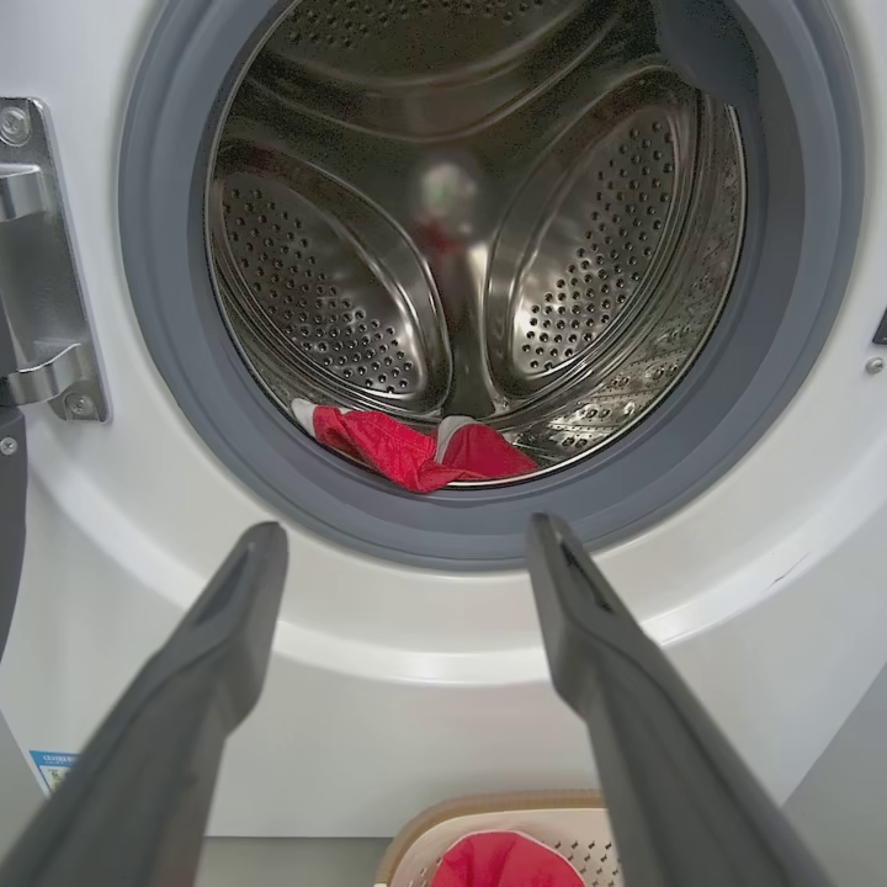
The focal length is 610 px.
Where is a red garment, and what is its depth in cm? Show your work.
Position in the image: (493, 858)
Edge pixels: (442, 859), (564, 859)
Span in the image = 564 - 442 = 122 px
Real span ≈ 7.3 cm
Distance from the camera = focal length · real span / span in the image = 610 · 7.3 / 122 = 36.5 cm
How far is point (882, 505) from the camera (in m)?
0.304
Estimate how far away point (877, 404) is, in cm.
29.3
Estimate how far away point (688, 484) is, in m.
0.314
